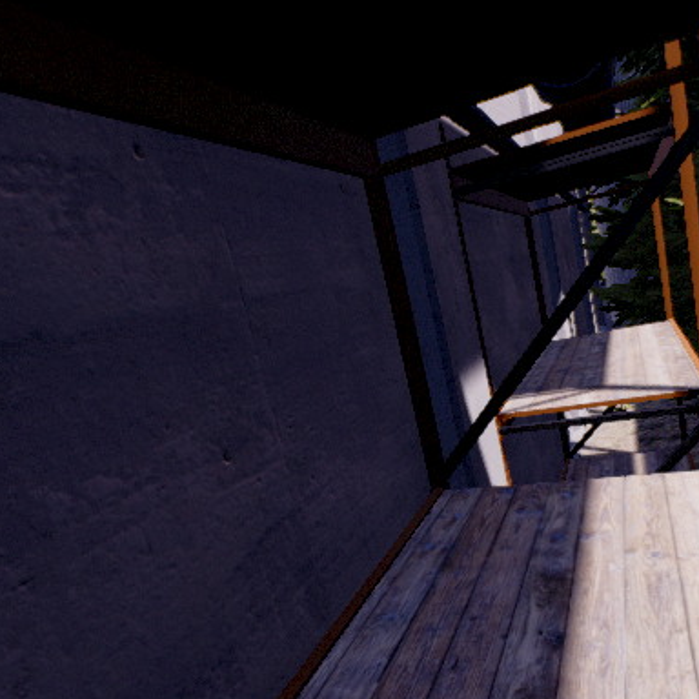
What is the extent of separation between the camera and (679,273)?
1243cm

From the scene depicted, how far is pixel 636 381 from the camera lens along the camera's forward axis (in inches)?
208

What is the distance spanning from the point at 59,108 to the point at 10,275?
547mm

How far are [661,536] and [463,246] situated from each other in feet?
10.4

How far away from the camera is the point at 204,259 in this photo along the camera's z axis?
2.21 meters

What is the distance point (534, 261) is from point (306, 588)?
778 cm

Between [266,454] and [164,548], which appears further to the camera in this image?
[266,454]

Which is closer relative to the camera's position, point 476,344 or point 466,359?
point 466,359

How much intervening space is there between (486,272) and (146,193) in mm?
4881

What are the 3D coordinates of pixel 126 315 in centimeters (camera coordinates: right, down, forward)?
(-66, -9, 184)

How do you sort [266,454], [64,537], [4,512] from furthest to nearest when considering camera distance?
[266,454] → [64,537] → [4,512]

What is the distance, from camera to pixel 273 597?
2.17 m

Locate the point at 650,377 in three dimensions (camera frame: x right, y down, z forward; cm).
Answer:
(286, 27, 528)

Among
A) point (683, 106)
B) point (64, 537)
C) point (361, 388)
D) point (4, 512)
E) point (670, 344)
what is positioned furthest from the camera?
point (670, 344)

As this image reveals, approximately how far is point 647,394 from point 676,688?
363 centimetres

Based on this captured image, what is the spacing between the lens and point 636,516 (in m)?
2.66

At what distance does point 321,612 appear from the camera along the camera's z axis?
2426 millimetres

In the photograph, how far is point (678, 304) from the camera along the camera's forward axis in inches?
429

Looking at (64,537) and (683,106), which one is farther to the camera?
(683,106)

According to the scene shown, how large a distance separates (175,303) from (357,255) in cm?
156

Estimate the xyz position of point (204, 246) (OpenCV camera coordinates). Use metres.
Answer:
(-0.52, -0.36, 2.23)

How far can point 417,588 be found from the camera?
2.50m

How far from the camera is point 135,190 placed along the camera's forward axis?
198 centimetres
